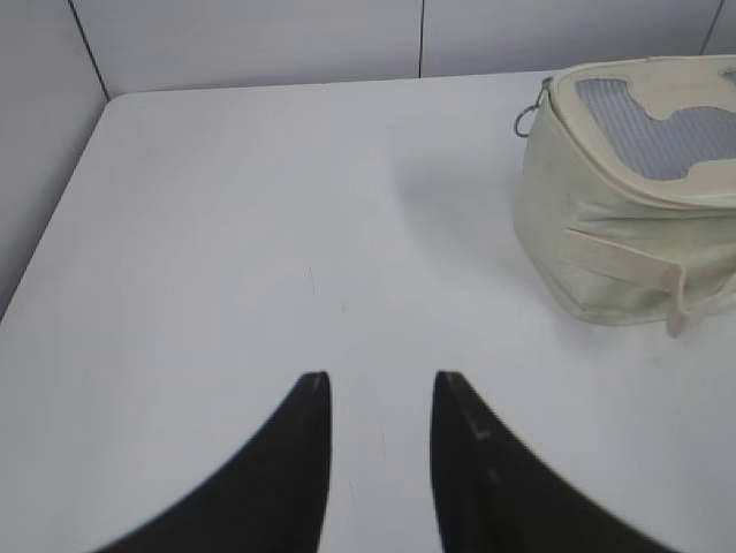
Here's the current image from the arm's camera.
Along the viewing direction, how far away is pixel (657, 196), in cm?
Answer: Depth: 34.3 cm.
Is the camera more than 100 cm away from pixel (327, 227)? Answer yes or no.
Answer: no
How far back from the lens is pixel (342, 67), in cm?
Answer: 71.5 cm or so.
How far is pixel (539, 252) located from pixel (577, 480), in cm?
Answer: Just about 17.8 cm.
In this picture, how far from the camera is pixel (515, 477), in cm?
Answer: Looks like 8.0 cm.
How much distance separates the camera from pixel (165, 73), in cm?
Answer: About 69.2 cm.
